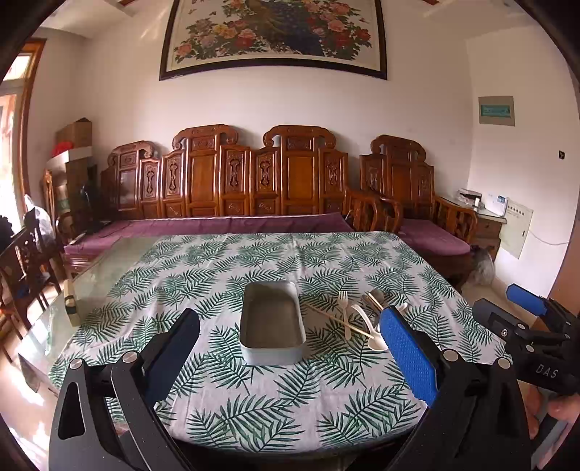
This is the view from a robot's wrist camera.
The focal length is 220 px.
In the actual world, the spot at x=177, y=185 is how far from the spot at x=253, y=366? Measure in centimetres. around 152.5 cm
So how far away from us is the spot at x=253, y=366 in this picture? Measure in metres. around 0.376 m
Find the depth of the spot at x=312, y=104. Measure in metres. around 1.408 m
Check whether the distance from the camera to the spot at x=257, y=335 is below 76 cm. yes
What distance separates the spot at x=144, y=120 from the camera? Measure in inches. around 52.1 in
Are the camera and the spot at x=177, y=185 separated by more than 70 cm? yes
